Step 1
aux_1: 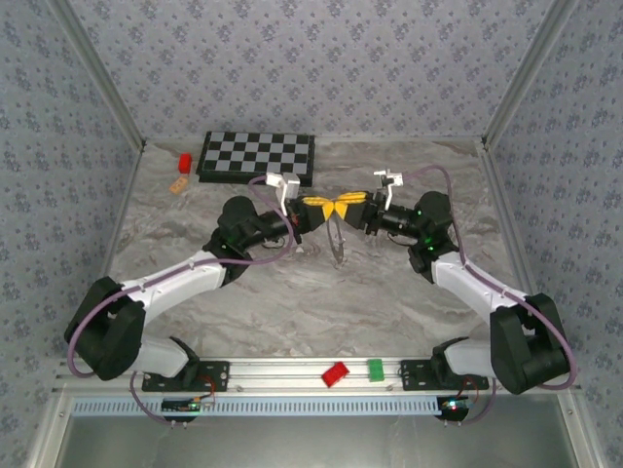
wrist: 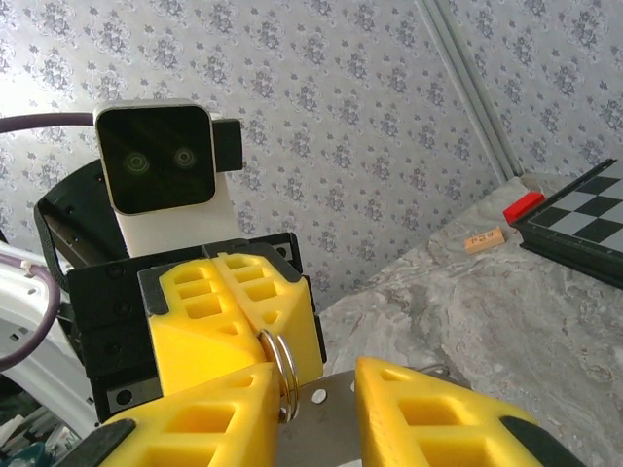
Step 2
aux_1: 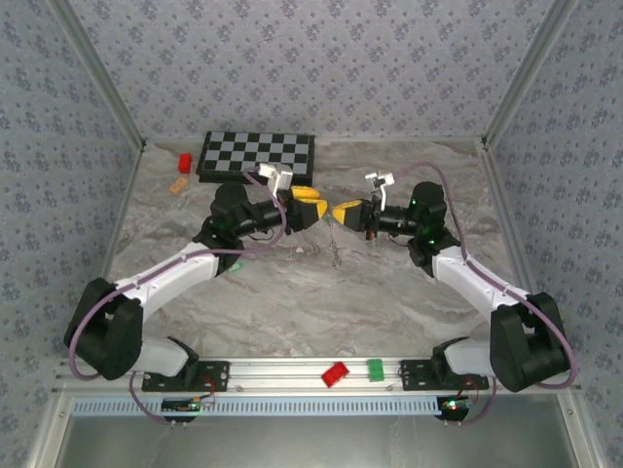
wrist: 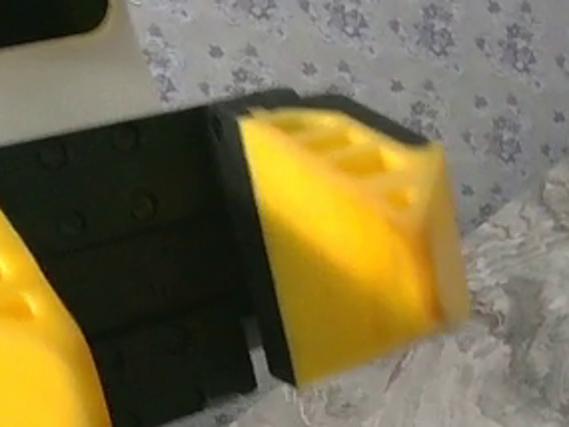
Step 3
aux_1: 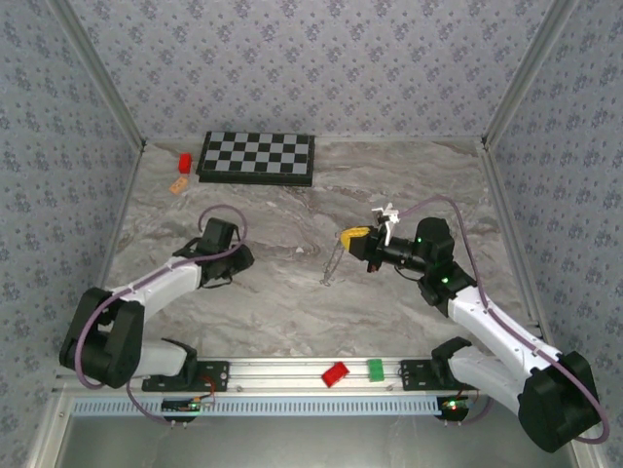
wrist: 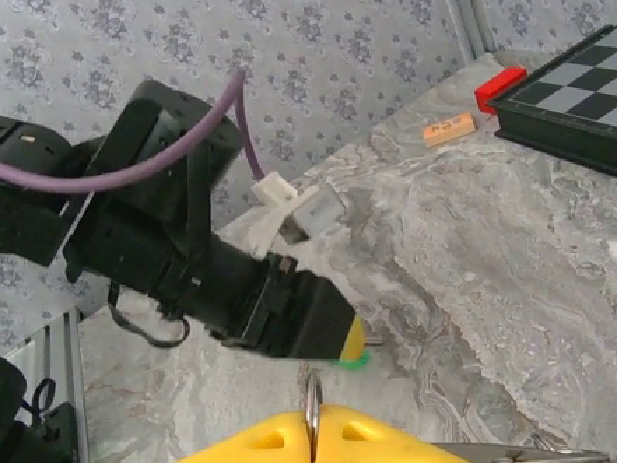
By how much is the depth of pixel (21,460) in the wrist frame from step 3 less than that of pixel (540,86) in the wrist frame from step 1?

196 mm

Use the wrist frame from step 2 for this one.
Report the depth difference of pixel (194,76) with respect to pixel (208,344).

Approx. 548 mm

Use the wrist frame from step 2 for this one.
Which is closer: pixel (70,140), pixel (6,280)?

Pixel (6,280)

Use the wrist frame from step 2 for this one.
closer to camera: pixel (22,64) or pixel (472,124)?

Pixel (22,64)

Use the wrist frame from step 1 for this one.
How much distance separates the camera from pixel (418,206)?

Approx. 815 mm

